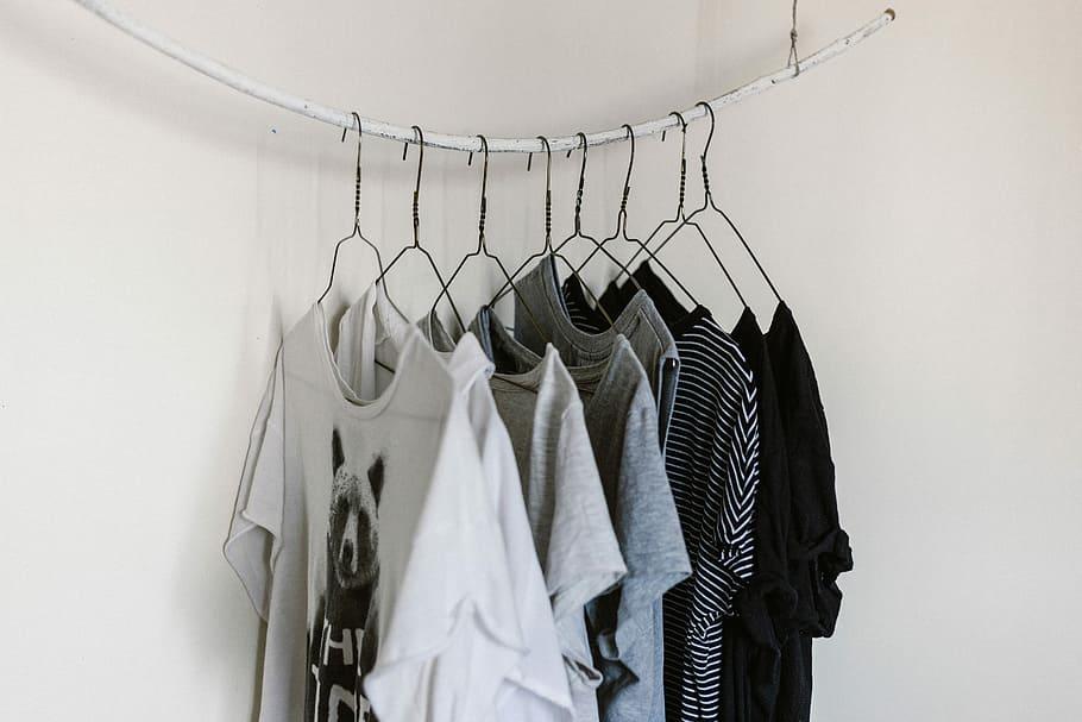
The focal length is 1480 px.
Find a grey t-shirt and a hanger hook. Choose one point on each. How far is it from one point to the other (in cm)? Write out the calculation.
Grey t-shirt: pixel (601, 343), depth ≈ 122.2 cm
Hanger hook: pixel (417, 183), depth ≈ 114.5 cm
Gap across the image ≈ 18.9 cm
Depth gap = 122.2 - 114.5 = 7.7 cm
Straight-line distance = sqrt(gap across the image^2 + depth gap^2) = sqrt(18.9^2 + 7.7^2) = 20.4 cm
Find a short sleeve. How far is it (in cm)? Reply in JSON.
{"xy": [259, 498], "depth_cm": 118.6}
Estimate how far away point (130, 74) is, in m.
1.123
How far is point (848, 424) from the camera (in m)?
1.421
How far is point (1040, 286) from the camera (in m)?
1.345
